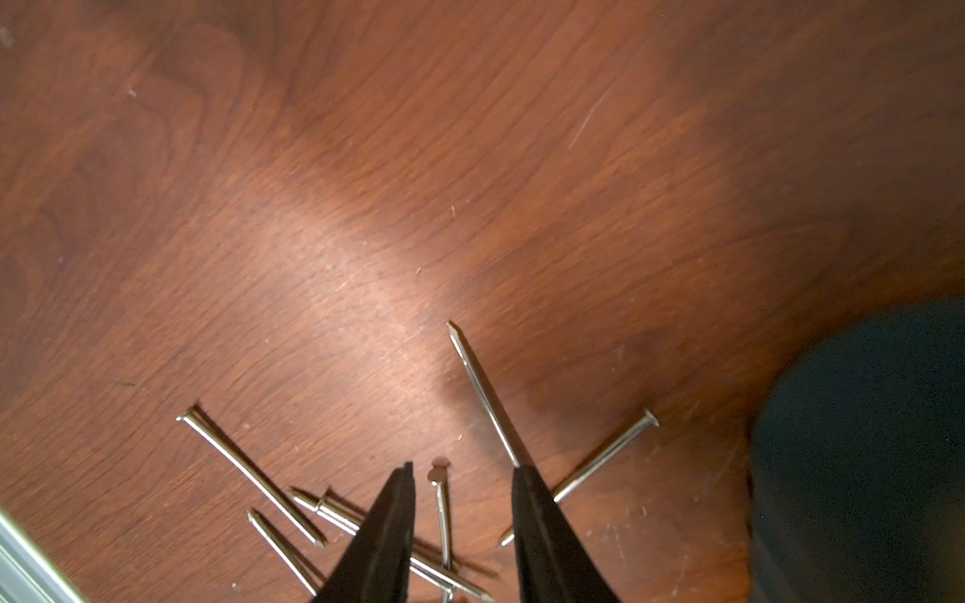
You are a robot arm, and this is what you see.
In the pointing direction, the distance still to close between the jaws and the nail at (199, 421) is 33 millimeters.
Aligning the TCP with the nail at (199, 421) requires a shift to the left.
